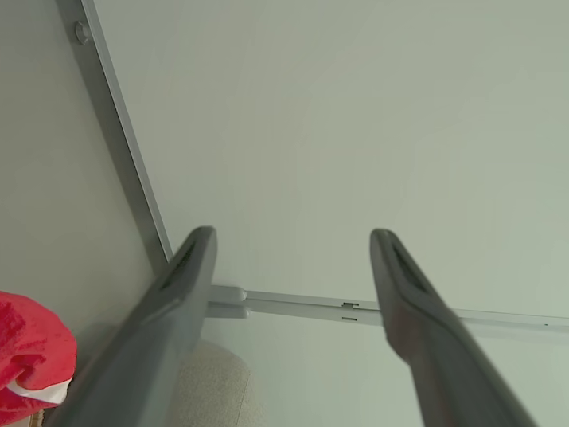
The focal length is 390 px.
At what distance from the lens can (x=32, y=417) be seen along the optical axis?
0.387 m

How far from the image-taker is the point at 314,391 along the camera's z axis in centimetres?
108.8

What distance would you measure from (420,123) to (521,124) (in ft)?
0.484

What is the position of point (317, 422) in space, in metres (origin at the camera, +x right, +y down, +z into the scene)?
(0.106, 0.655, 1.169)

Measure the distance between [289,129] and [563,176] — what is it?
0.452 m

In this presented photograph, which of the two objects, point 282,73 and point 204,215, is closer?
point 282,73

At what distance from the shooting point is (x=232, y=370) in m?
0.640

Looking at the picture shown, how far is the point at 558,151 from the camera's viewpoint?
60.4cm

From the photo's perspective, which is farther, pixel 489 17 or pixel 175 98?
pixel 175 98

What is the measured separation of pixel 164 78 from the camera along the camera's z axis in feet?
2.285

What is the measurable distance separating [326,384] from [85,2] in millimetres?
1014

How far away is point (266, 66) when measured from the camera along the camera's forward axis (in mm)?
651

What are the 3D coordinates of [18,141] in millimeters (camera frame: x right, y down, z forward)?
(-346, -95, 507)

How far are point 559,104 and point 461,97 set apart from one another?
134 mm

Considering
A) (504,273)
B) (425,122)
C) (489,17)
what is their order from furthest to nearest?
(504,273), (425,122), (489,17)

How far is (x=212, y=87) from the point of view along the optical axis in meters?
0.687

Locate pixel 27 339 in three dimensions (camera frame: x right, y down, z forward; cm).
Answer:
(-22.8, 11.1, 33.1)

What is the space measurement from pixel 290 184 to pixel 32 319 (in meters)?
0.507

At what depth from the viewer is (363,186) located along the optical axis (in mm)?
729

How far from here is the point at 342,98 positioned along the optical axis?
651 mm

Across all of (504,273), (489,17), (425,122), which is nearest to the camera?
(489,17)

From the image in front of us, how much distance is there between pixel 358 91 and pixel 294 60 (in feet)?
0.368

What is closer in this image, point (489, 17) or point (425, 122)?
point (489, 17)
